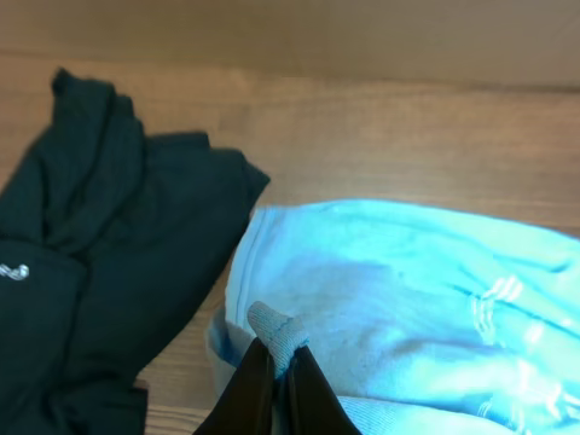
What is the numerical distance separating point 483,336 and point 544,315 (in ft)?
0.232

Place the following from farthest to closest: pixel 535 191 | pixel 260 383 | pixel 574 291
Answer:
1. pixel 535 191
2. pixel 574 291
3. pixel 260 383

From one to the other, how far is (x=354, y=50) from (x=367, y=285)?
24.2cm

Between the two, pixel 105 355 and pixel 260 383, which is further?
pixel 105 355

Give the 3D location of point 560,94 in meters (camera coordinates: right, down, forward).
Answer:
(0.315, -0.143, 0.461)

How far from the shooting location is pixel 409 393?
33.2cm

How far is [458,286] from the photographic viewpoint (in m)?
0.403

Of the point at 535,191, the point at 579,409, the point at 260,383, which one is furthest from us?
the point at 535,191

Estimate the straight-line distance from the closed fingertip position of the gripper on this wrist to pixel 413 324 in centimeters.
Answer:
31.7

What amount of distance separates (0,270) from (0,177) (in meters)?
0.114

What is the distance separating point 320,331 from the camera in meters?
0.370

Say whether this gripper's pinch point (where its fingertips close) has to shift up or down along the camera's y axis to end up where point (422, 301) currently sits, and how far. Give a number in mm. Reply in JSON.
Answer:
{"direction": "down", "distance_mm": 50}

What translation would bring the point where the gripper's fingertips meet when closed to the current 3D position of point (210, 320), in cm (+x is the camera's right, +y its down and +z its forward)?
(-7.7, 7.1, 30.2)

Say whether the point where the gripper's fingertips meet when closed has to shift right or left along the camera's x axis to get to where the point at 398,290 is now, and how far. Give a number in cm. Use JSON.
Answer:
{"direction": "right", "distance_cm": 11.2}

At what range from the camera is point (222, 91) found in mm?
456

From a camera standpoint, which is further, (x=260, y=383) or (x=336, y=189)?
(x=336, y=189)

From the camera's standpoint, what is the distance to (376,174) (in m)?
0.438

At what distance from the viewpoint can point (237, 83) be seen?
1.501 feet

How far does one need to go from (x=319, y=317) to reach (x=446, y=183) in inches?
8.11

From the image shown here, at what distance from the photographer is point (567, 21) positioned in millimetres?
346

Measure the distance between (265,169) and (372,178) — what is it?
0.119 meters

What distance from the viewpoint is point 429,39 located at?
382 mm

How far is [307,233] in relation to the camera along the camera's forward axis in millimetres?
410

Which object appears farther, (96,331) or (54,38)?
(54,38)

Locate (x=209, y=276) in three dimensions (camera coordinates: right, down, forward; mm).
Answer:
(-83, 60, 404)

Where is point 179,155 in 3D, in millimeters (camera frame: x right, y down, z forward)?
(-121, -68, 428)
